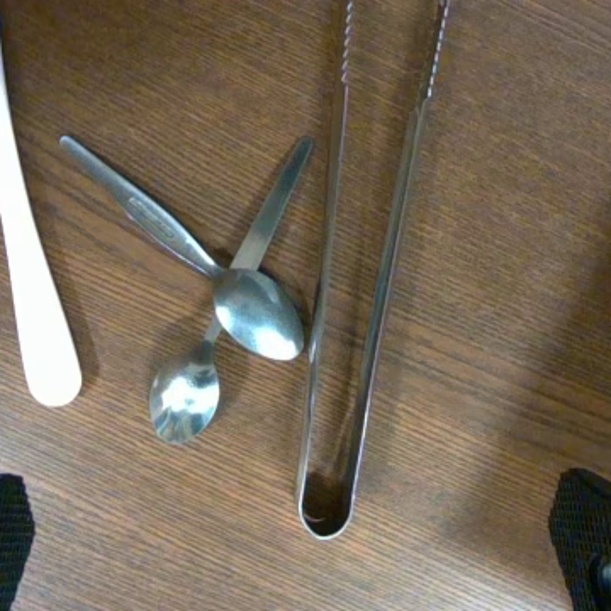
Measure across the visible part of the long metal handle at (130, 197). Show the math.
Real span: about 8.8 cm
Endpoints: (62, 137), (218, 276)
Span in the image = sqrt((218 - 62)^2 + (276 - 137)^2) = 209 px
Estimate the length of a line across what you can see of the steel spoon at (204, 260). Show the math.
Real span: about 10.7 cm
Endpoints: (116, 172), (298, 353)
Span in the image = sqrt((298 - 116)^2 + (353 - 172)^2) = 257 px
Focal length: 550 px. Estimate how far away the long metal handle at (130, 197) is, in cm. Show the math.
Distance = focal length * real span / span in the image = 550 * 8.8 / 209 = 23.2 cm
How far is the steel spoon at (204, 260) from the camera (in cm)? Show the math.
Distance = focal length * real span / span in the image = 550 * 10.7 / 257 = 22.9 cm
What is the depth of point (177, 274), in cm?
23.2
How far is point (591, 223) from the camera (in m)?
0.239
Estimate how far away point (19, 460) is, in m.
0.227
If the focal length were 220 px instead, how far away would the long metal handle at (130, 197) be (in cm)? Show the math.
Distance = focal length * real span / span in the image = 220 * 8.8 / 209 = 9.3 cm
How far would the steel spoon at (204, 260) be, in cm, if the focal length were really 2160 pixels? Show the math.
Distance = focal length * real span / span in the image = 2160 * 10.7 / 257 = 89.9 cm
